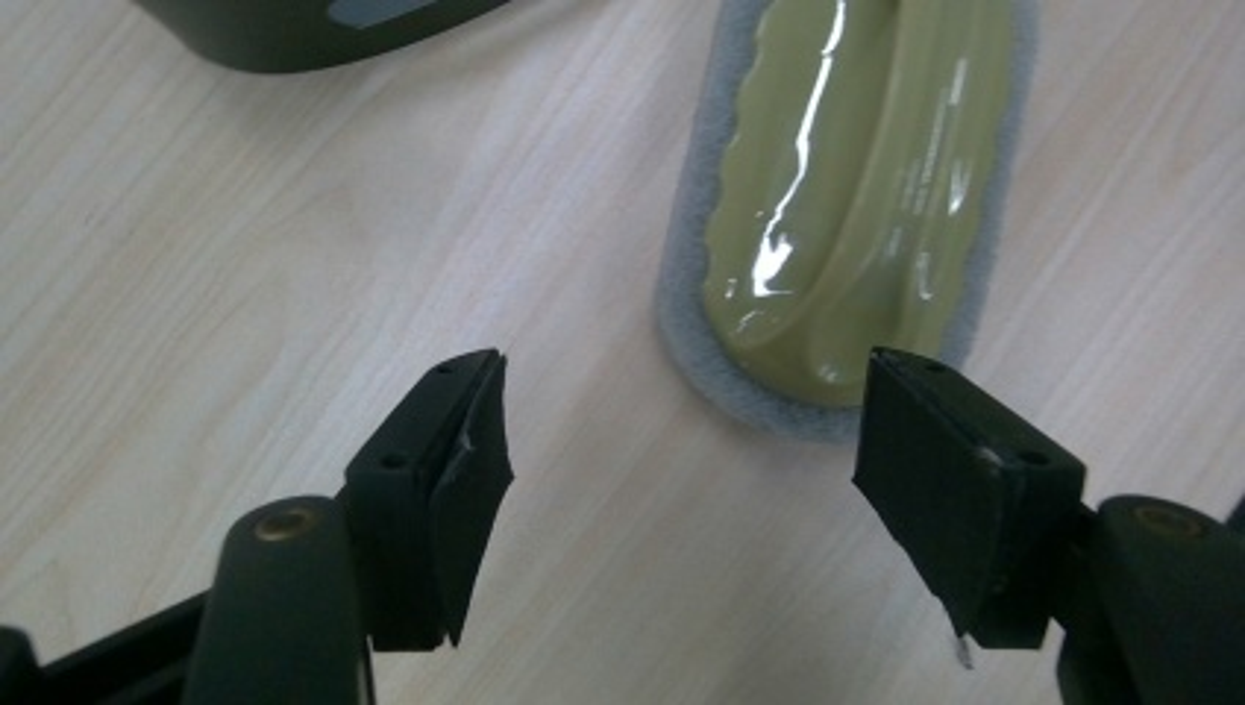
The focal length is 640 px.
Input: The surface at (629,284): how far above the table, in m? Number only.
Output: 0.000
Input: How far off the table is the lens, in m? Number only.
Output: 0.176
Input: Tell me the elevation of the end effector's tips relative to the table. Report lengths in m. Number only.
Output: 0.063
